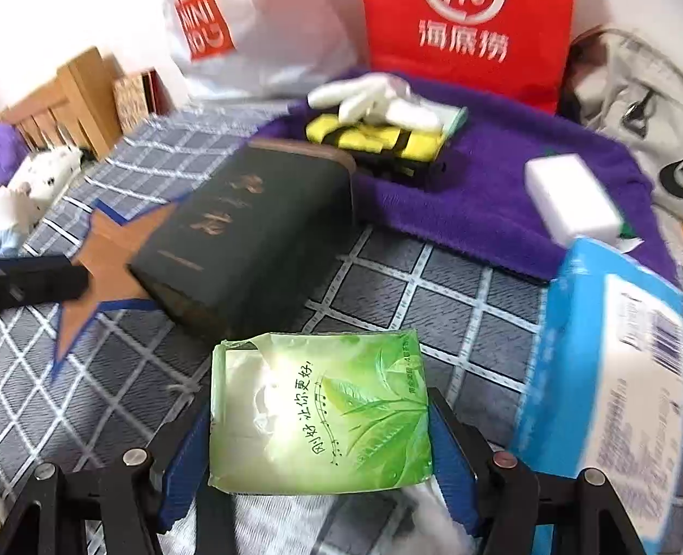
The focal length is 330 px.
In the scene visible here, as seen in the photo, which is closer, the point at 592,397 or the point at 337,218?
the point at 592,397

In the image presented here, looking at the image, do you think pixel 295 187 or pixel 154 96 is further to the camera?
pixel 154 96

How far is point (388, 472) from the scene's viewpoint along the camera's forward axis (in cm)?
8.7

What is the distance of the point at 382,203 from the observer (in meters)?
0.205

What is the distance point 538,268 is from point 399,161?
0.385 ft

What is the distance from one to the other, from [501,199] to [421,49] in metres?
0.207

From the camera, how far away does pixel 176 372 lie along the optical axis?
173mm

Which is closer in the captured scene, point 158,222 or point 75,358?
point 75,358

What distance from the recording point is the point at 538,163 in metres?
0.223

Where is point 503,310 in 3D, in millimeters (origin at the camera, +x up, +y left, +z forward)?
(-18, -99, 185)

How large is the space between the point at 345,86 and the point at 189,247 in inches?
8.44

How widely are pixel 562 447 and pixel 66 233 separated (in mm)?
417

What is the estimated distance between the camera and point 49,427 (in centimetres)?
14.6

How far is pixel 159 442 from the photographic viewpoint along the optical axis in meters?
0.070

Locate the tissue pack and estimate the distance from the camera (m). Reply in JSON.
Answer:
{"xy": [319, 414], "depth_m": 0.094}

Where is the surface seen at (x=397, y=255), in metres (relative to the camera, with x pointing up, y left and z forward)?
(0.014, -0.036, 0.213)

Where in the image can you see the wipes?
(607,381)

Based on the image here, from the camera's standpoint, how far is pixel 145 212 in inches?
10.38

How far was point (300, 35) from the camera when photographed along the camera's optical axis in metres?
0.301
